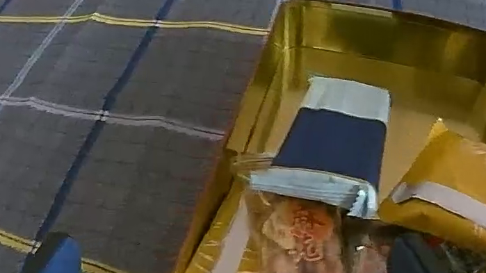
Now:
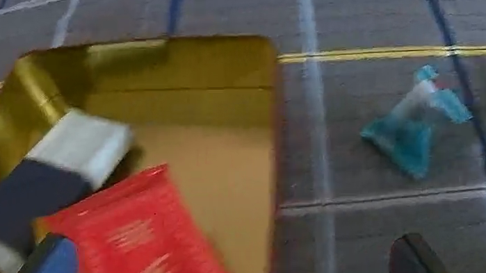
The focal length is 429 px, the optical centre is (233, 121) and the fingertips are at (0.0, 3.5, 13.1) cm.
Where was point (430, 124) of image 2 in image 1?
out of view
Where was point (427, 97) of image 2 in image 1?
out of view
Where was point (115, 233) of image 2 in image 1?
[477, 171]
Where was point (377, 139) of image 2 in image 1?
out of view
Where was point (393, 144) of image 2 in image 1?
out of view
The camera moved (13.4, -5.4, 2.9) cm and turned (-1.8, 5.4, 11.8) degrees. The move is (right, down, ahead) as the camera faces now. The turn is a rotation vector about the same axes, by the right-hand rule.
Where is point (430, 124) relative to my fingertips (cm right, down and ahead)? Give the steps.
Match in image 1: out of view, so can't triangulate
Depth by eye ~ 22.3 cm
Right of the camera ~ 11.1 cm
Down from the camera ~ 0.2 cm
Offset = (right, down, depth) - fingertips = (11.1, 0.2, 22.3) - (0.0, 3.5, 13.1) = (11.1, -3.3, 9.2) cm
Between the fingers? no
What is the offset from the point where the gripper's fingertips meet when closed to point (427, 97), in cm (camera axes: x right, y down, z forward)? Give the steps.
Match in image 1: out of view, so can't triangulate
Depth by eye ~ 22.5 cm
Right of the camera ~ 11.0 cm
Down from the camera ~ -1.3 cm
Offset = (right, down, depth) - fingertips = (11.0, -1.3, 22.5) - (0.0, 3.5, 13.1) = (11.0, -4.8, 9.4) cm
Between the fingers? no
